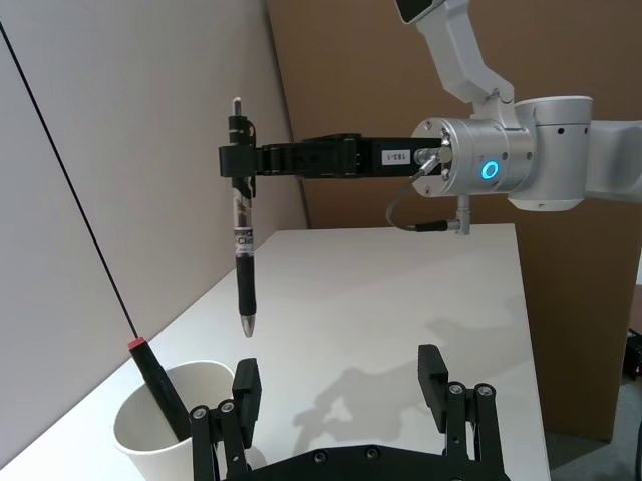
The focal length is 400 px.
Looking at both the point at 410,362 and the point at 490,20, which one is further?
the point at 490,20

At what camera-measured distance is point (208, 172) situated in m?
0.705

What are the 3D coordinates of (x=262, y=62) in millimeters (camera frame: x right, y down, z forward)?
(-130, -373, 849)

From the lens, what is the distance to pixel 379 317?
545 mm

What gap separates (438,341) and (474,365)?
5.6cm

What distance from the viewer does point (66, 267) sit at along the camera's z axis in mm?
471

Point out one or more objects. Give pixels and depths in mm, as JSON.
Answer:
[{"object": "pen", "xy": [242, 232], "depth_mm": 254}, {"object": "brown cardboard panel", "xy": [351, 80], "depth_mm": 826}]

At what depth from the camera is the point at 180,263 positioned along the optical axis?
2.124 feet

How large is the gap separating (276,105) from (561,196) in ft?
2.396

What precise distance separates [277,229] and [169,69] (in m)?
0.428

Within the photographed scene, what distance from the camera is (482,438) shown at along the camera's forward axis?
0.145 m

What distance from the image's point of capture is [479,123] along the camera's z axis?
28.1cm

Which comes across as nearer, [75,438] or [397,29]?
[75,438]

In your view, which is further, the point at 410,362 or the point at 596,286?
the point at 596,286

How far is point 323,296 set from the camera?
0.623 m

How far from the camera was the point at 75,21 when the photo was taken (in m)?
0.475

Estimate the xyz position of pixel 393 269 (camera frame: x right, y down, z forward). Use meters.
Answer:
(0.122, 0.058, 0.677)

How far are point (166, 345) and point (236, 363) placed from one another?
129 millimetres
